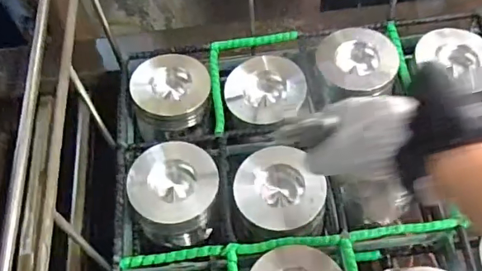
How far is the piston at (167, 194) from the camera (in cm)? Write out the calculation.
Edges: (172, 141), (172, 247)
Actual span: about 13.5 cm
Span in pixels = 247 - 141 = 106 px
Focal length: about 480 px
Distance = focal length * actual span / span in pixels = 480 * 13.5 / 106 = 61.1 cm
